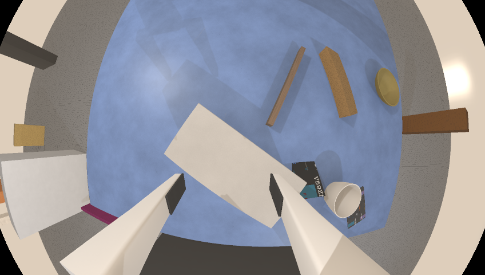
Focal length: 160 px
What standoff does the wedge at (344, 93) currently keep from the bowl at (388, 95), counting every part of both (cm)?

6.8

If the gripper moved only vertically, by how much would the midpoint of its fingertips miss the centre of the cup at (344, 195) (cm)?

20.0

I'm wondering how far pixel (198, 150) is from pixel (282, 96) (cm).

15.1

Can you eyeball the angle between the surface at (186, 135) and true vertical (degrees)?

90

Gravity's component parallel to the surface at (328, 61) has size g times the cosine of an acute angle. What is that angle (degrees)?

0

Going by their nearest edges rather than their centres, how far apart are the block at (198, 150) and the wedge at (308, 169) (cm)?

1.3

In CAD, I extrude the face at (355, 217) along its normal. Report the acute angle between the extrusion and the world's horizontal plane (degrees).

90

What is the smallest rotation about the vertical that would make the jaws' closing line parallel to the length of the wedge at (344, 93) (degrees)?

76

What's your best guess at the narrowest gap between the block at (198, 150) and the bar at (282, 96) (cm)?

3.9

